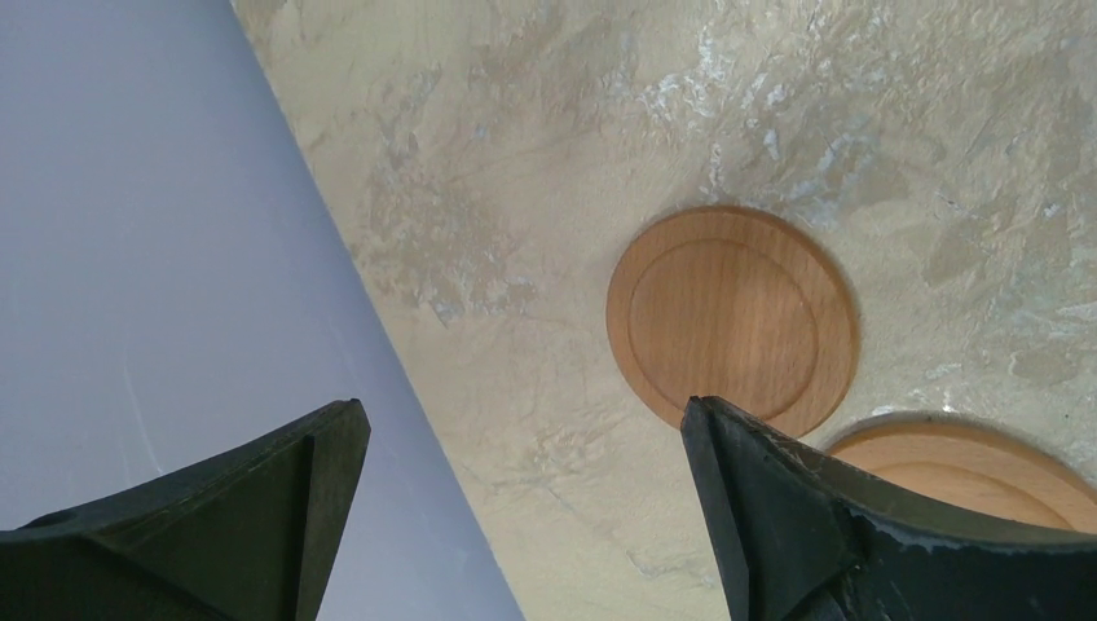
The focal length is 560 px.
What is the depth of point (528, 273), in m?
0.25
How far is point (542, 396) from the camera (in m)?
0.27
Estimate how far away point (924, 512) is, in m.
0.07
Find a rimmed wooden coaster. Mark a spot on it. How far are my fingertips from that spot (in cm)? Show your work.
Where the fingertips would meet: at (527, 410), depth ≈ 14.8 cm
Rimmed wooden coaster: at (728, 304), depth ≈ 19.2 cm
Forward = object depth - fingertip depth = 19.2 - 14.8 = 4.4 cm
Right of the fingertips ≈ 6.7 cm
Down from the fingertips ≈ -2.9 cm
Total distance = √(forward² + right² + down²) = √(4.4² + 6.7² + (-2.9)²) = 8.5 cm
